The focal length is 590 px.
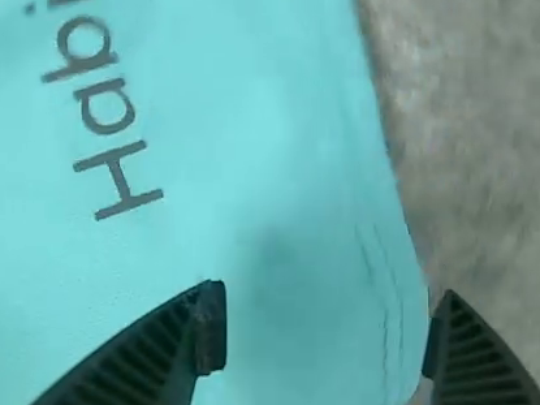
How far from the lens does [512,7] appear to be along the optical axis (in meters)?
0.19

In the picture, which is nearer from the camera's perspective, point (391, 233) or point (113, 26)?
point (113, 26)

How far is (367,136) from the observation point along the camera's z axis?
0.18 metres

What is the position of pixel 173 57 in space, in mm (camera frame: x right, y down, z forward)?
(-27, -40, 164)

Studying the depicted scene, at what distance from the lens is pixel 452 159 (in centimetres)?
18.7

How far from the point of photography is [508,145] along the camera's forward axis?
0.19m

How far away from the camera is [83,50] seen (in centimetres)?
15.8

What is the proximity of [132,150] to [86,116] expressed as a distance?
15 millimetres

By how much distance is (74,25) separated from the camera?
157 mm

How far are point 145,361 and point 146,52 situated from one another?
0.09 m

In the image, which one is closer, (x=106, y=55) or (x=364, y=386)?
(x=106, y=55)

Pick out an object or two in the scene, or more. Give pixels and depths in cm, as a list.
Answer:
- teal shirt (124,241): 15.9 cm

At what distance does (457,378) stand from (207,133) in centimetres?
9.6

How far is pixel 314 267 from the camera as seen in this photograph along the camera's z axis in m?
0.17

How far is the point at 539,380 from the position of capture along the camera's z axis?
0.662 feet

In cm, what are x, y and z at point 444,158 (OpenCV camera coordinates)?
(5.5, -1.4, 18.6)

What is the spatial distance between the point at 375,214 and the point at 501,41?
0.07m
